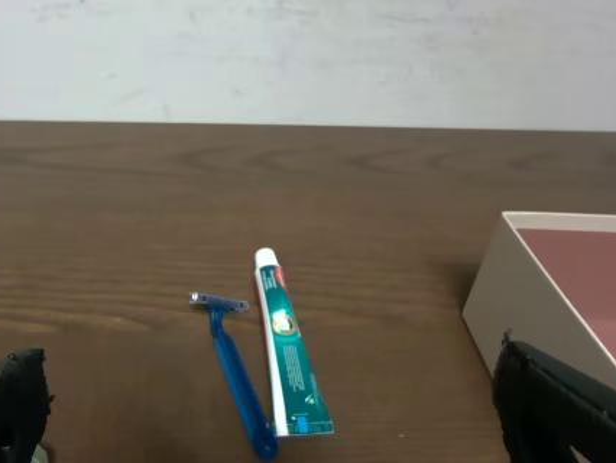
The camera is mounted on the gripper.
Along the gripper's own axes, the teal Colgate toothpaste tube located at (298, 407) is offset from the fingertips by 0.021 m to the right, 0.147 m down and 0.116 m forward.
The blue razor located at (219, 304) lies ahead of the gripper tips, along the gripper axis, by 0.199 m.
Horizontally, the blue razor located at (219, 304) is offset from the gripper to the left.
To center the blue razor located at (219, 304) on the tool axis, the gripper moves 0.030 m to the left and 0.141 m down.
